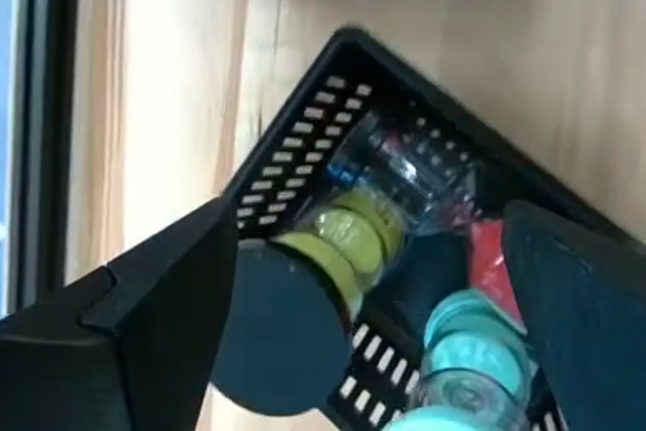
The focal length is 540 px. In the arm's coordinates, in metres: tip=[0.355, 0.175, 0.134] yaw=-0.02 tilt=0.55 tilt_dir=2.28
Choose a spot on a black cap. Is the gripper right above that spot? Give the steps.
Black cap: pixel (286, 343)
Spot straight below the gripper: (449, 208)
Gap right in the image ≈ -0.033 m
Gap up in the image ≈ -0.033 m
Image right, in the arm's axes = (cos(yaw), sin(yaw)) = (cos(-0.02), sin(-0.02)) = (1.000, -0.020)
Image up, in the arm's axes = (-sin(yaw), cos(yaw)) = (0.020, 1.000)
Move = gap right × image right + gap up × image up = -0.033 × (1.000, -0.020) + (-0.033) × (0.020, 1.000) = (-0.034, -0.032) m
Goal = tip + move = (0.355, 0.175) + (-0.034, -0.032) = (0.321, 0.143) m
Length of the move = √((-0.034)² + (-0.032)²) = 0.047 m
Lined up (within 0.02 m)? 0.047 ≥ 0.02, so no
